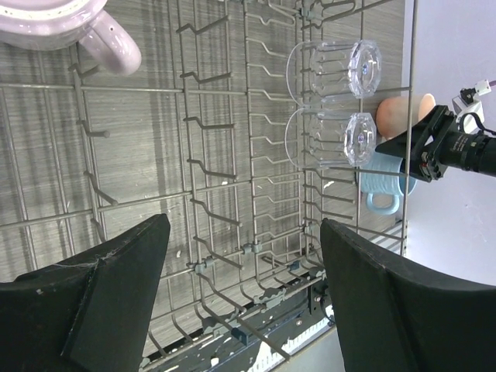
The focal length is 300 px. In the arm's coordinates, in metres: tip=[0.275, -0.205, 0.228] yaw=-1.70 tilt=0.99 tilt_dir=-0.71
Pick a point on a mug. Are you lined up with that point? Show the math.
Mug: pixel (54, 23)
Where the gripper would land if lowered vertically: (112, 185)
Error right in the picture ~ -0.063 m
Error up in the picture ~ 0.106 m
Picture right, in the arm's axes = (cos(yaw), sin(yaw)) = (cos(-1.70), sin(-1.70)) = (-0.129, -0.992)
Picture up, in the arm's axes = (-sin(yaw), cos(yaw)) = (0.992, -0.129)
Move = error right * picture right + error up * picture up = -0.063 * (-0.129, -0.992) + 0.106 * (0.992, -0.129) = (0.113, 0.049) m
Goal = tip + move = (0.275, -0.205) + (0.113, 0.049) = (0.388, -0.156) m
Distance to move = sqrt(0.113**2 + 0.049**2) = 0.123 m
Lined up (within 0.02 m)? 0.123 >= 0.02, so no
